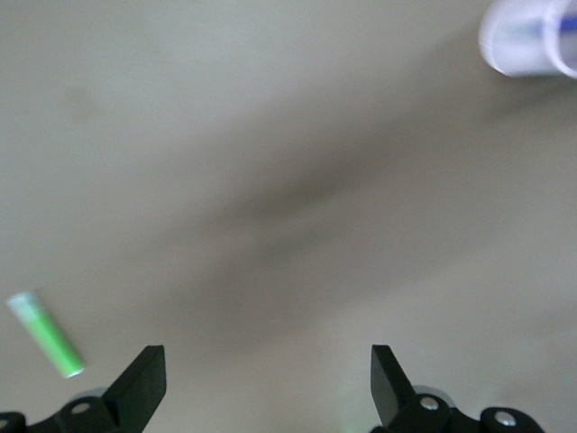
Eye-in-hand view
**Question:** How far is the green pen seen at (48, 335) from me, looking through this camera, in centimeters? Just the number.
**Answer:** 45.4

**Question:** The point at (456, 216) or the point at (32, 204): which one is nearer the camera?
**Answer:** point at (32, 204)

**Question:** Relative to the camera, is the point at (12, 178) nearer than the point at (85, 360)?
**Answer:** yes

